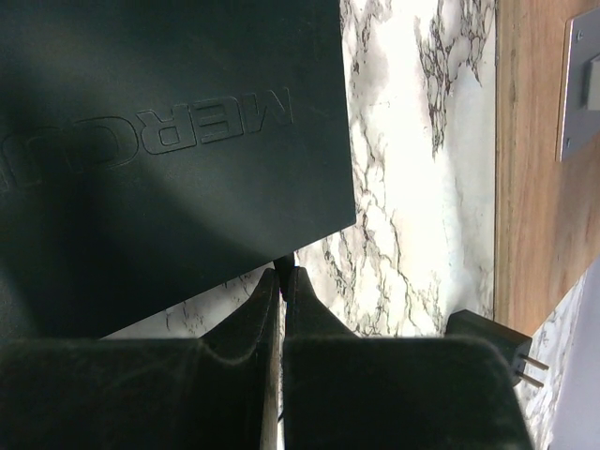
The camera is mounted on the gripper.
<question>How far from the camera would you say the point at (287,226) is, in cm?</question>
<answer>It's roughly 12.5 cm from the lens.</answer>
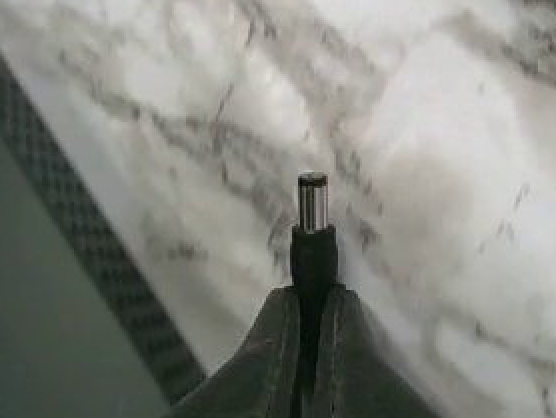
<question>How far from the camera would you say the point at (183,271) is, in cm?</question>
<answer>It's roughly 15.9 cm from the lens.</answer>
